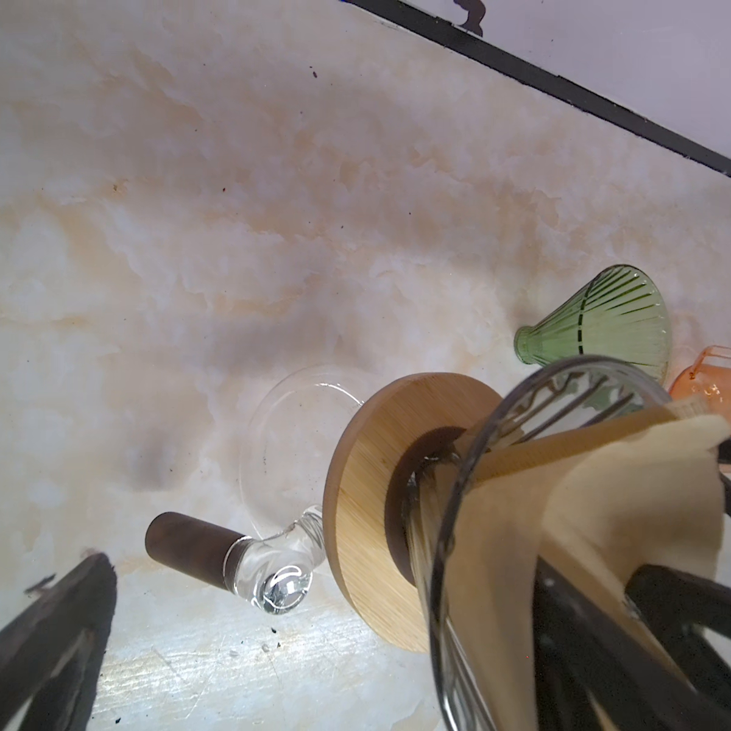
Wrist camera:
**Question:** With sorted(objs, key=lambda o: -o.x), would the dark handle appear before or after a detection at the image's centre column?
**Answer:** after

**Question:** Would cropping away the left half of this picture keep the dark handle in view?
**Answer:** no

